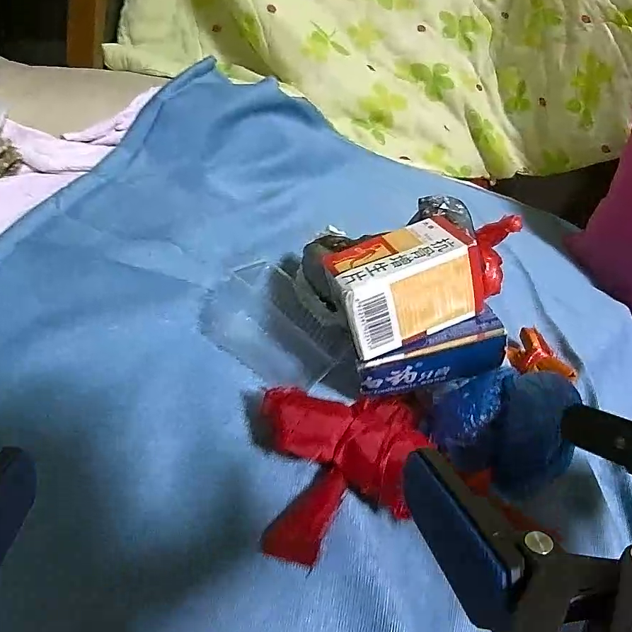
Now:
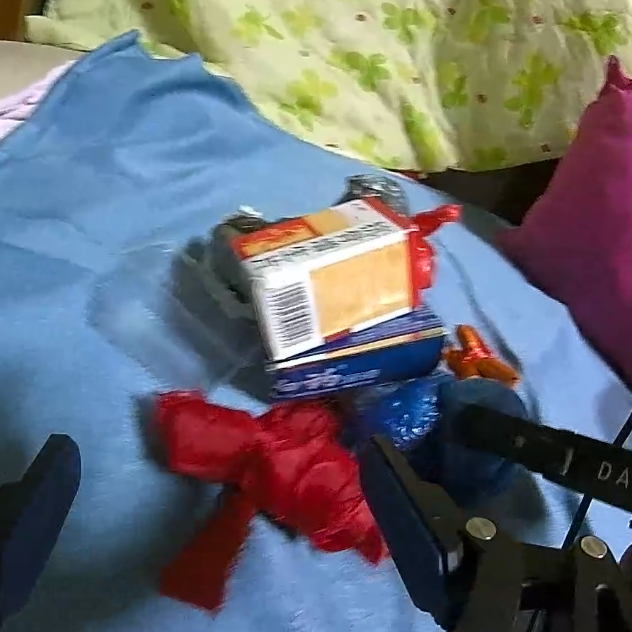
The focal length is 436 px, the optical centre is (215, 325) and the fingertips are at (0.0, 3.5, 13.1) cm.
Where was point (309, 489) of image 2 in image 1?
[390, 465]
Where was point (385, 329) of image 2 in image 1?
[454, 331]
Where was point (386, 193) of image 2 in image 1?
[452, 211]
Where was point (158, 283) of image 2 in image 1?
[259, 296]
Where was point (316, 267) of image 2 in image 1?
[395, 280]
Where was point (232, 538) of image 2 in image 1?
[325, 507]
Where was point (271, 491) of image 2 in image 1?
[359, 469]
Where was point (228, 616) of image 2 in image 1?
[320, 574]
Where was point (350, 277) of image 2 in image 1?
[423, 287]
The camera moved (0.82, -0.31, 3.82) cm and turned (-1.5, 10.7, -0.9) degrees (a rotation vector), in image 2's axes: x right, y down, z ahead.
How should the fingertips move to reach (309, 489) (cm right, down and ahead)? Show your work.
Same point in image 1: (390, 465)
Lens distortion: too large to triangulate
Depth ≈ 15.5 cm
Right of the camera ≈ 3.5 cm
Down from the camera ≈ 6.2 cm
From the fingertips = (right, down, depth) - fingertips = (3.5, 6.2, 15.5) - (0.0, 3.5, 13.1) = (3.5, 2.7, 2.4) cm
Would closing now pinch that exact spot? no
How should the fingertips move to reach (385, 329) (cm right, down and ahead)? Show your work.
Same point in image 1: (454, 331)
Lens distortion: too large to triangulate
Depth ≈ 20.1 cm
Right of the camera ≈ 8.3 cm
Down from the camera ≈ 0.2 cm
From the fingertips = (right, down, depth) - fingertips = (8.3, 0.2, 20.1) - (0.0, 3.5, 13.1) = (8.3, -3.3, 7.0) cm
Would closing now pinch that exact spot? no
